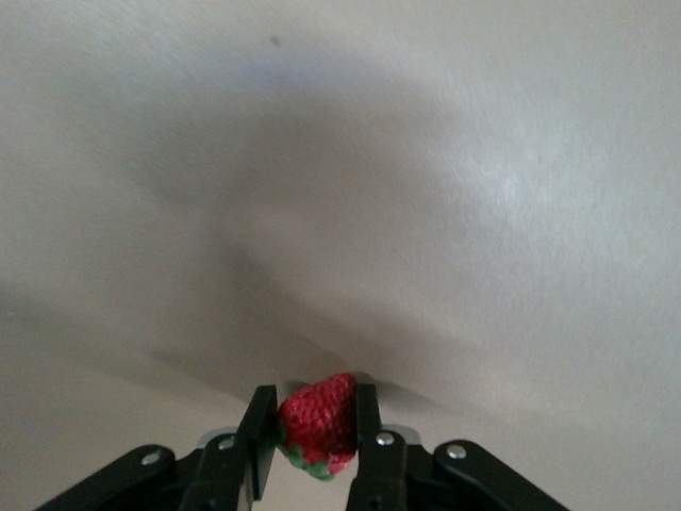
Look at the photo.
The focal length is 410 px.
- I want to know how far pixel (x=266, y=247) is from the camera. No need to be exact.
- roughly 15 centimeters
- Could you tell me how far apart pixel (x=78, y=358) and pixel (x=650, y=311) really are? No need to be exact.
- roughly 22 centimeters
- how far apart pixel (x=172, y=146) and pixel (x=170, y=224)
No need to be exact.
- roughly 3 centimeters
- Please report the distance between the lens and pixel (x=170, y=224). No need to be exact.
- roughly 15 centimeters
- Guess how far pixel (x=581, y=332) is from the lens. No need to be exact.
- roughly 15 centimeters
